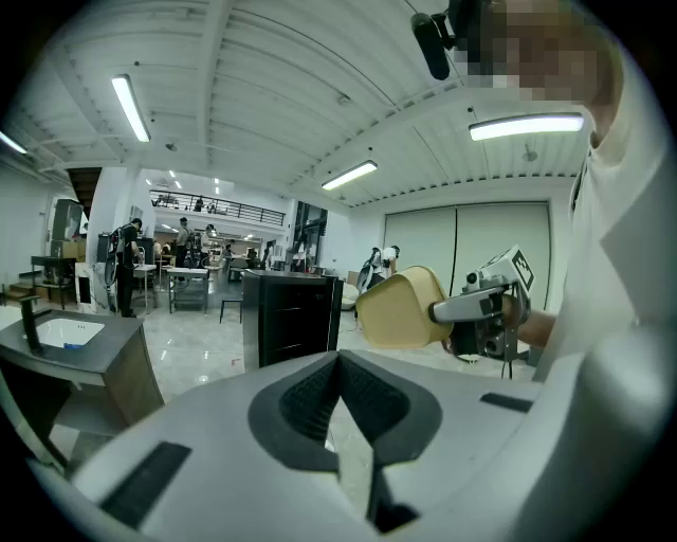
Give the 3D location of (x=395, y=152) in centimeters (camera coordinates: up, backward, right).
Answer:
(181.7, -203.3, 87.0)

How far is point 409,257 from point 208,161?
4.602 m

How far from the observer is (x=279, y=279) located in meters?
0.649

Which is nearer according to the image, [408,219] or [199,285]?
[199,285]

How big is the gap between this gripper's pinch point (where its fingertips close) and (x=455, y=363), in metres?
2.597

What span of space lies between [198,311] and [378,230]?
4.336m

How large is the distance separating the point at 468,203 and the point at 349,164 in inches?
95.75

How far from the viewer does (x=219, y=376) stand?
1.178 m

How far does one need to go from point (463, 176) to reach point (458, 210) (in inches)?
28.96

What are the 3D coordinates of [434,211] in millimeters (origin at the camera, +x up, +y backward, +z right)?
(1335, -3080, 2112)

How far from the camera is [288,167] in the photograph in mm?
2660

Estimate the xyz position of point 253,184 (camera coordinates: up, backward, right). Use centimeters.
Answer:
(185.1, -291.4, -179.4)

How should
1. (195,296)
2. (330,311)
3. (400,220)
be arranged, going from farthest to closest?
1. (400,220)
2. (195,296)
3. (330,311)

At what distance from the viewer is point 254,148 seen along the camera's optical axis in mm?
2036

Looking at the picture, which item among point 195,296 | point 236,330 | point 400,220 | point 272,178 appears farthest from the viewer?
point 400,220

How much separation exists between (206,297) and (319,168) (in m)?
3.296

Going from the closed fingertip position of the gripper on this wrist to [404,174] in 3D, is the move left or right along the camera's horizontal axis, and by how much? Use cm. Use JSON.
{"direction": "right", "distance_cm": 123.0}

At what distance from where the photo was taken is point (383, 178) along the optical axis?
2.841 m

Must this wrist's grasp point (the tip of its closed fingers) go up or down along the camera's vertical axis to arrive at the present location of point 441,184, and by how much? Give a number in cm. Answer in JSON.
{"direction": "up", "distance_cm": 180.7}

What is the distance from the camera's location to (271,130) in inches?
66.17

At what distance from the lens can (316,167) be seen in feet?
8.653

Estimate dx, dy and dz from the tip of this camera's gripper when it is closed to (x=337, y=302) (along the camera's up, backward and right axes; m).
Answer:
(-0.112, -0.747, -0.008)

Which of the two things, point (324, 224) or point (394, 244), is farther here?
point (324, 224)

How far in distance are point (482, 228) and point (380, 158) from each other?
232.4 cm

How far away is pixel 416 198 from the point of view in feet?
10.480

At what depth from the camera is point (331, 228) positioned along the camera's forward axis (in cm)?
500.5

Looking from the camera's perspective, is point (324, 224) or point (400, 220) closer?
point (400, 220)
